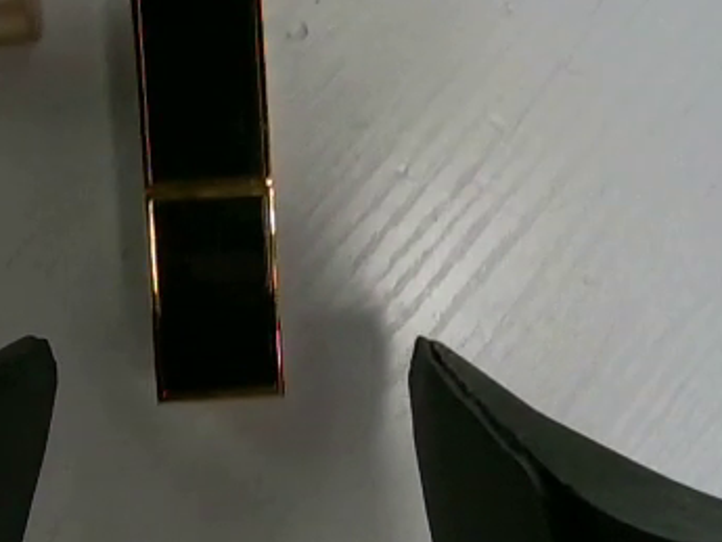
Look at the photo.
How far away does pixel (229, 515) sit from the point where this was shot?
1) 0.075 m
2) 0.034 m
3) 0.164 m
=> 3) 0.164 m
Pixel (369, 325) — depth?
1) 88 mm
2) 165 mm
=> 2) 165 mm
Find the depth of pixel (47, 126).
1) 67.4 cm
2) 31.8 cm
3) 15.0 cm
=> 3) 15.0 cm
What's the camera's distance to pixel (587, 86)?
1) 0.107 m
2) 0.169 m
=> 2) 0.169 m
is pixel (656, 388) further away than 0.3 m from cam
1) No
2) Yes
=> 1) No
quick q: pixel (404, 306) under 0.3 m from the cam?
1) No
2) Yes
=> 2) Yes
